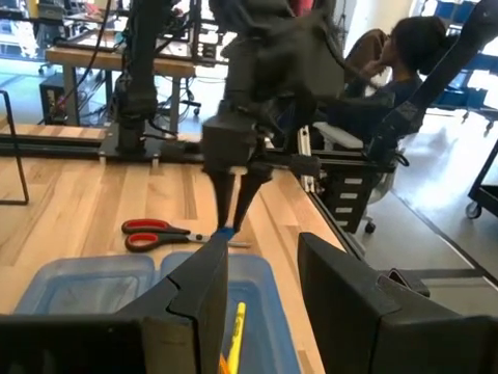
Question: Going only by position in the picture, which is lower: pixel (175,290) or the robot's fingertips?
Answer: pixel (175,290)

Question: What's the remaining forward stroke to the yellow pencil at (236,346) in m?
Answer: 0.179 m

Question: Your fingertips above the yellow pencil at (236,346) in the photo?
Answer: yes

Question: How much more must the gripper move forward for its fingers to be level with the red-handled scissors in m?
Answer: 0.360 m

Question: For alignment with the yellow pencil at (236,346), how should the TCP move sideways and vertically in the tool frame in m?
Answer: 0.006 m left, 0.220 m down

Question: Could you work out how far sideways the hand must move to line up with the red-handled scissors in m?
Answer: 0.131 m left

